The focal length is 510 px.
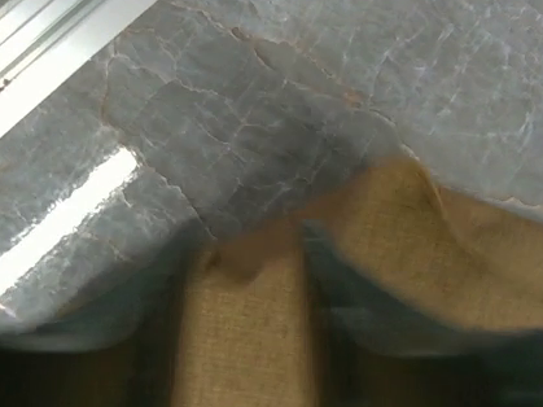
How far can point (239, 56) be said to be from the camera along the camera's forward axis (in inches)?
9.92

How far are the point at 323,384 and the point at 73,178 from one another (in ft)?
0.599

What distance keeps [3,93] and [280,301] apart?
0.564ft

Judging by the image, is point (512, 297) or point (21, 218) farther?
point (512, 297)

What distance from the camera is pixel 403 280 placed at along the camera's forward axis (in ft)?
0.914

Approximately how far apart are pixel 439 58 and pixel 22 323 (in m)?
0.254

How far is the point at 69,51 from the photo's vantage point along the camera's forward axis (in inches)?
9.42

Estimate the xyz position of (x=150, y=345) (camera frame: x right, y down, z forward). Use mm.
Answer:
(-21, 24, 89)

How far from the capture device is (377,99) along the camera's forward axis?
26.6 centimetres

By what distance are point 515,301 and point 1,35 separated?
0.303 meters

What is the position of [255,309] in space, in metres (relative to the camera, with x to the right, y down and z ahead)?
(-0.008, 0.054, 0.265)

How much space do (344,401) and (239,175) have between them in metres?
0.183

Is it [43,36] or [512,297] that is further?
[512,297]

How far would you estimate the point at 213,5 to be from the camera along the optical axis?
0.247m

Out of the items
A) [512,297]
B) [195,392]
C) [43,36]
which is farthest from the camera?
[512,297]

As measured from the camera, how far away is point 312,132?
26.3cm

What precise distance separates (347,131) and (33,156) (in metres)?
0.159

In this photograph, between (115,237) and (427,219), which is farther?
(427,219)

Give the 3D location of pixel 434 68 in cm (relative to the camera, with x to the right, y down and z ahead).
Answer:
(8.7, -7.2, 26.9)

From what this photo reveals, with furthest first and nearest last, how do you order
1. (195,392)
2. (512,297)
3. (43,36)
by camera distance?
(512,297) > (195,392) > (43,36)

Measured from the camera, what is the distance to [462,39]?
0.270 meters

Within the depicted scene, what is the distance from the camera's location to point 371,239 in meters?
0.273

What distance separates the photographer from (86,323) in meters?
0.078
